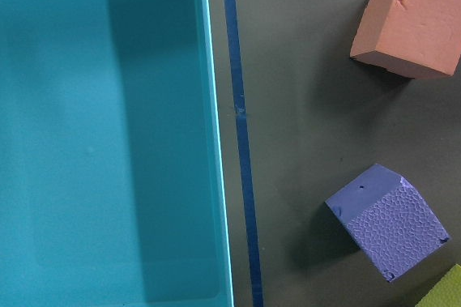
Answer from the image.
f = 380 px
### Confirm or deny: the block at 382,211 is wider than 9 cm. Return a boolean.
False

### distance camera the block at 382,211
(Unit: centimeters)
29.8 cm.

